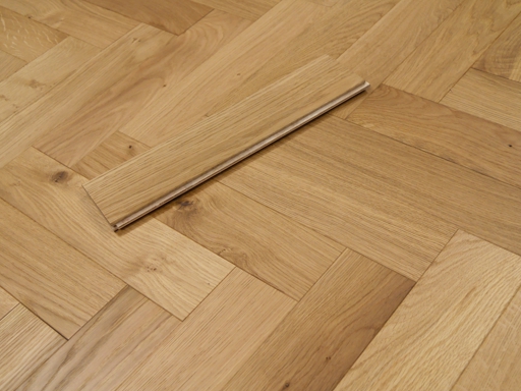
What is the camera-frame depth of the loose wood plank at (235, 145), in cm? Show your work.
Edge pixels: (99, 211), (350, 70)
Actual span across the view ~ 38.9 cm
Span in the image = sqrt((350 - 99)**2 + (211 - 70)**2) = 288 px
Focal length ~ 720 px
Distance from the camera = focal length * actual span / span in the image = 720 * 38.9 / 288 = 97.2 cm
